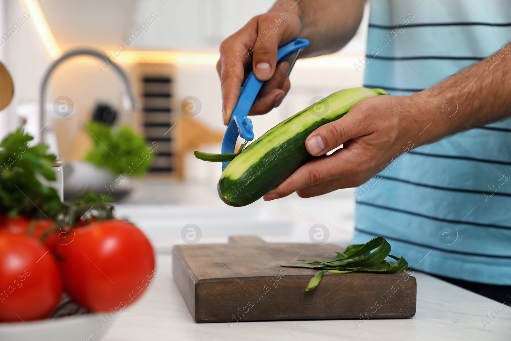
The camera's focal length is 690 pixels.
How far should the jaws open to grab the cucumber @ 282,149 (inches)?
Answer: 1.8 inches
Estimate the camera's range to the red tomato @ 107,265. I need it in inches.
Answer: 17.8 inches
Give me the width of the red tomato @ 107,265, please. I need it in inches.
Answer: 2.4 inches
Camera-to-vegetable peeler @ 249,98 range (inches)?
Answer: 28.5 inches
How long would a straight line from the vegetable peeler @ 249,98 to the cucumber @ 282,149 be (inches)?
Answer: 3.6 inches
